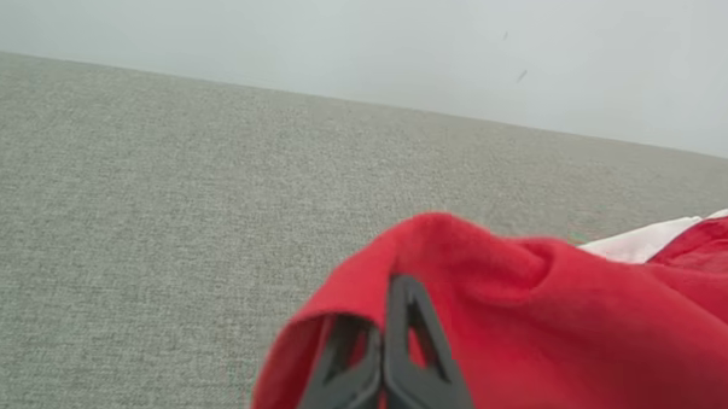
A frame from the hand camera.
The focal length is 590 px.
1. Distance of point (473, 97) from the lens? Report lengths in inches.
The depth is 24.3 inches.
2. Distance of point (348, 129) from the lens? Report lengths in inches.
The depth is 14.3 inches.
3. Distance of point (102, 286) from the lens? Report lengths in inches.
The depth is 8.1 inches.
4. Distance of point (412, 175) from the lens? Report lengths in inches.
The depth is 12.7 inches.
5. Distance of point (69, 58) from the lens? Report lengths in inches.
The depth is 21.2 inches.
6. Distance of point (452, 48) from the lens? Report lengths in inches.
The depth is 23.2 inches.
